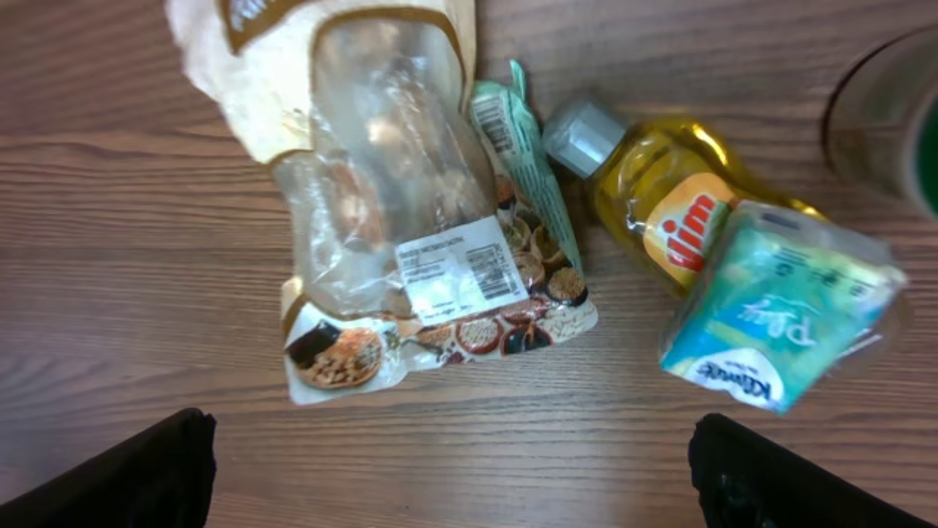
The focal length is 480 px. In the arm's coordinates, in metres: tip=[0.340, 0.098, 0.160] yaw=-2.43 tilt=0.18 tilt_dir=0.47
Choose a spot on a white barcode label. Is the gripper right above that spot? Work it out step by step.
White barcode label: pixel (458, 275)
Going straight down, the gripper lands at: (511, 254)
Offset right in the picture ≈ -0.021 m
Offset up in the picture ≈ -0.011 m
Picture right, in the arm's axes = (cos(yaw), sin(yaw)) = (cos(-2.43), sin(-2.43)) = (-0.757, -0.653)
Picture up, in the arm's axes = (-sin(yaw), cos(yaw)) = (0.653, -0.757)
Move = offset right · picture right + offset up · picture up = -0.021 · (-0.757, -0.653) + (-0.011) · (0.653, -0.757) = (0.009, 0.022) m
Target = tip + move = (0.340, 0.098) + (0.009, 0.022) = (0.349, 0.120) m
Distance to move = √(0.009² + 0.022²) = 0.024 m
Lined up (within 0.02 m)? 0.024 ≥ 0.02, so no
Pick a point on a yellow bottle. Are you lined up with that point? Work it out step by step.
Yellow bottle: pixel (663, 204)
Going straight down, the gripper lands at: (511, 254)
Offset right in the picture ≈ 0.058 m
Offset up in the picture ≈ 0.018 m
Picture right, in the arm's axes = (cos(yaw), sin(yaw)) = (cos(-2.43), sin(-2.43)) = (-0.757, -0.653)
Picture up, in the arm's axes = (-sin(yaw), cos(yaw)) = (0.653, -0.757)
Move = offset right · picture right + offset up · picture up = 0.058 · (-0.757, -0.653) + 0.018 · (0.653, -0.757) = (-0.032, -0.052) m
Target = tip + move = (0.340, 0.098) + (-0.032, -0.052) = (0.308, 0.046) m
Distance to move = √((-0.032)² + (-0.052)²) = 0.061 m
Lined up (within 0.02 m)? 0.061 ≥ 0.02, so no
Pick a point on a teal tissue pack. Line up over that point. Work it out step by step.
Teal tissue pack: pixel (770, 317)
Going straight down, the gripper lands at: (511, 254)
Offset right in the picture ≈ 0.095 m
Offset up in the picture ≈ -0.015 m
Picture right, in the arm's axes = (cos(yaw), sin(yaw)) = (cos(-2.43), sin(-2.43)) = (-0.757, -0.653)
Picture up, in the arm's axes = (-sin(yaw), cos(yaw)) = (0.653, -0.757)
Move = offset right · picture right + offset up · picture up = 0.095 · (-0.757, -0.653) + (-0.015) · (0.653, -0.757) = (-0.082, -0.051) m
Target = tip + move = (0.340, 0.098) + (-0.082, -0.051) = (0.258, 0.047) m
Distance to move = √((-0.082)² + (-0.051)²) = 0.097 m
Already lined up (within 0.02 m)? 0.097 ≥ 0.02, so no
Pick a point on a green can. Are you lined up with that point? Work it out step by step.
Green can: pixel (894, 119)
Going straight down, the gripper lands at: (511, 254)
Offset right in the picture ≈ 0.127 m
Offset up in the picture ≈ 0.053 m
Picture right, in the arm's axes = (cos(yaw), sin(yaw)) = (cos(-2.43), sin(-2.43)) = (-0.757, -0.653)
Picture up, in the arm's axes = (-sin(yaw), cos(yaw)) = (0.653, -0.757)
Move = offset right · picture right + offset up · picture up = 0.127 · (-0.757, -0.653) + 0.053 · (0.653, -0.757) = (-0.062, -0.123) m
Target = tip + move = (0.340, 0.098) + (-0.062, -0.123) = (0.278, -0.025) m
Distance to move = √((-0.062)² + (-0.123)²) = 0.138 m
Lined up (within 0.02 m)? 0.138 ≥ 0.02, so no
